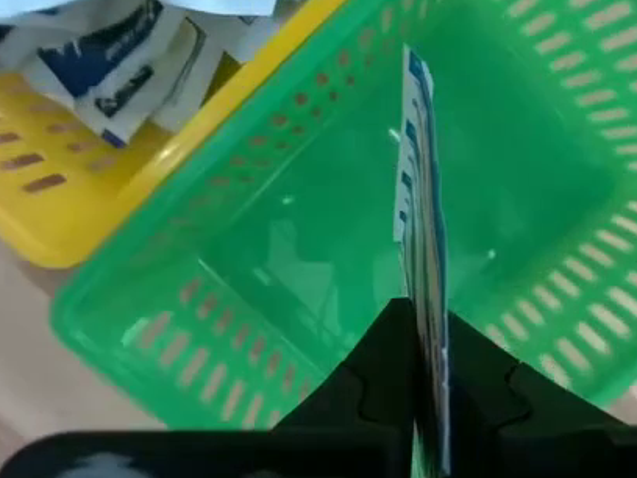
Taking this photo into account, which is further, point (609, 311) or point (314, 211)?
point (314, 211)

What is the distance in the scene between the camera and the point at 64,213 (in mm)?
125

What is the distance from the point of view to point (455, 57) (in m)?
0.157

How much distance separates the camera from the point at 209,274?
171 millimetres

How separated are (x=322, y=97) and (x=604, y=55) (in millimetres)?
77

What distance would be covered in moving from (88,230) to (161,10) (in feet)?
0.197

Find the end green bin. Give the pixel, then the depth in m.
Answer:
(629, 196), 0.158 m

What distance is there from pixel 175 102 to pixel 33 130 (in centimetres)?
3.6

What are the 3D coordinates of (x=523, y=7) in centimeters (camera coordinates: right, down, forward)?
(5.9, -6.7, 13.9)

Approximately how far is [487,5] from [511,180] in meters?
0.056

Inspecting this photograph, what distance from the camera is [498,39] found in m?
0.154

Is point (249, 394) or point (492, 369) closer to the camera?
point (492, 369)

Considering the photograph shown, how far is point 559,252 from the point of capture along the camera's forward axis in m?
0.167

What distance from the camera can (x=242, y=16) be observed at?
12.2cm

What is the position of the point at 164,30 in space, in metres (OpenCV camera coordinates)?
(-0.039, -0.054, 0.135)

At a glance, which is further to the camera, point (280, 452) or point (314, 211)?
point (314, 211)

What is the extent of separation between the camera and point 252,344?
166 millimetres

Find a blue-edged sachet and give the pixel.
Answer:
(417, 242)

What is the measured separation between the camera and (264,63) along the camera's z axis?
105 millimetres
